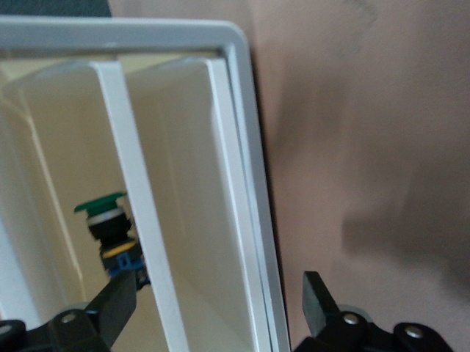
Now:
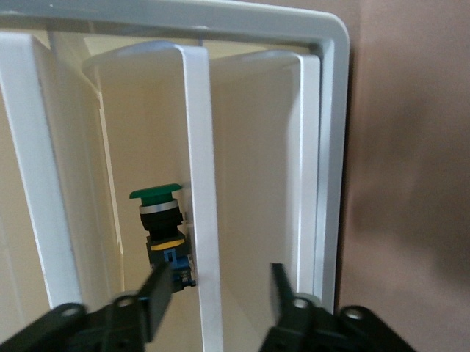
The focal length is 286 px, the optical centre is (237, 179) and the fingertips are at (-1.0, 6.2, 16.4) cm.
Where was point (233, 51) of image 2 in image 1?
[149, 62]
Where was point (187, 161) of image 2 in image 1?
[120, 165]
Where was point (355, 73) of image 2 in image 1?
[258, 70]
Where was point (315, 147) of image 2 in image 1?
[236, 140]
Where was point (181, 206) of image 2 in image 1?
[127, 212]
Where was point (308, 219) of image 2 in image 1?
[242, 205]
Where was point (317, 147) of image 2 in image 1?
[238, 140]
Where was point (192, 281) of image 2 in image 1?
[148, 279]
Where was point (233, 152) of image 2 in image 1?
[174, 157]
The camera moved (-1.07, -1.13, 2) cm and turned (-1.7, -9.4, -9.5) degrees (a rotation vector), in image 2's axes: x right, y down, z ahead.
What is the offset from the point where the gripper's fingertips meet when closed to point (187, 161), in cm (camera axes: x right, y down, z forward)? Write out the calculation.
In image 1: (120, 165)
Lens distortion: small
With the camera's turn undone = (120, 165) rotated by (1.7, 9.4, 9.5) degrees = (176, 143)
Disparity in y = 143 - 161 = -18 px
Pixels from centre = 143 - 179 = -36 px
Depth = (focal length × move down - pixels from centre × move ahead) / disparity = (286 × (-1.13) - (-36) × 2) / (-18) = (-323.18 - (-72)) / (-18) = -251.18 / (-18) = 14.0 cm
Right of the camera = (x - centre x) × depth / focal length = (187 - 237) × 14.0 / 286 = -2.4 cm
Down from the camera = (y - centre y) × depth / focal length = (161 - 179) × 14.0 / 286 = -0.9 cm
Offset = (right, down, depth) - fingertips = (-2.4, -0.9, 14.0) - (-1.0, 6.2, 16.4) = (-1.4, -7.1, -2.4) cm
Is that point where the fingertips would close? no
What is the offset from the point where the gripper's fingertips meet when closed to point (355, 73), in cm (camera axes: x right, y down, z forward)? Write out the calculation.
In image 1: (258, 70)
Lens distortion: small
With the camera's turn undone = (258, 70) rotated by (1.7, 9.4, 9.5) degrees = (326, 66)
Disparity in x = 326 - 355 = -29 px
Pixels from centre = 326 - 237 = 89 px
Depth = (focal length × move right - pixels from centre × move ahead) / disparity = (286 × (-1.07) - 89 × 2) / (-29) = (-306.02 - 178) / (-29) = -484.02 / (-29) = 16.7 cm
Right of the camera = (x - centre x) × depth / focal length = (355 - 237) × 16.7 / 286 = 6.9 cm
Down from the camera = (y - centre y) × depth / focal length = (73 - 179) × 16.7 / 286 = -6.2 cm
Offset = (right, down, depth) - fingertips = (6.9, -6.2, 16.7) - (-1.0, 6.2, 16.4) = (7.9, -12.4, 0.3) cm
Is that point where the fingertips would close? no
